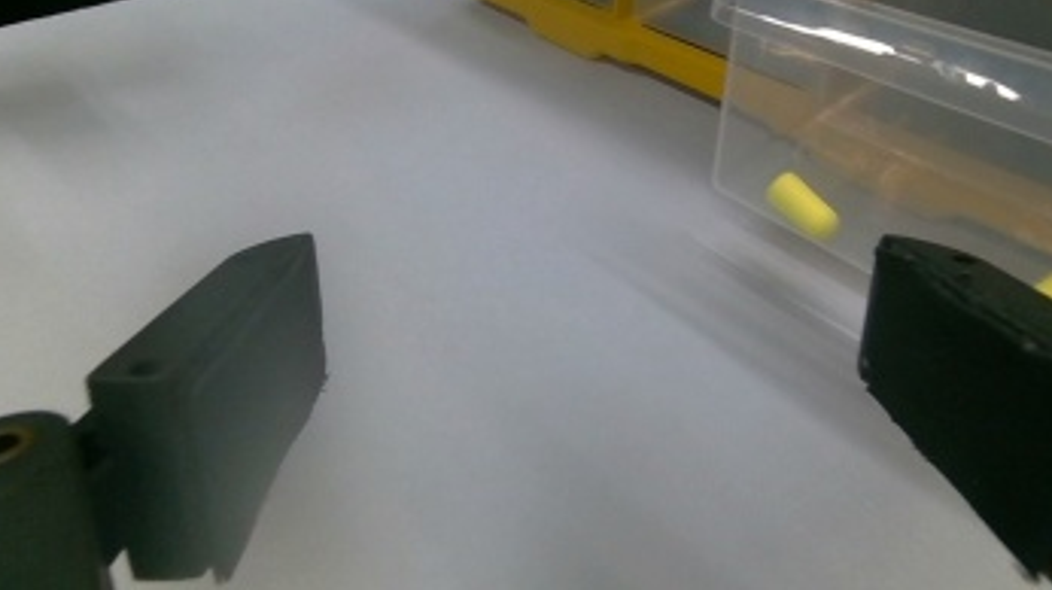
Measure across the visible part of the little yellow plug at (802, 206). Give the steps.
True size ≈ 2.4 cm
Edge pixels: (775, 179), (831, 235)
Size in pixels = √((831 - 775)² + (235 - 179)²) = 79 px
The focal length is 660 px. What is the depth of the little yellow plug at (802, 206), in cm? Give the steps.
Distance from the camera = focal length · true size / size in pixels = 660 · 2.4 / 79 = 20.1 cm
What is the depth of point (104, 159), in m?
0.307
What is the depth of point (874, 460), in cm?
17.9
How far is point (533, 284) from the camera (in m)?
0.236
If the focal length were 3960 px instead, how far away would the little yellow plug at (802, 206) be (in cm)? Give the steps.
Distance from the camera = focal length · true size / size in pixels = 3960 · 2.4 / 79 = 120.3 cm
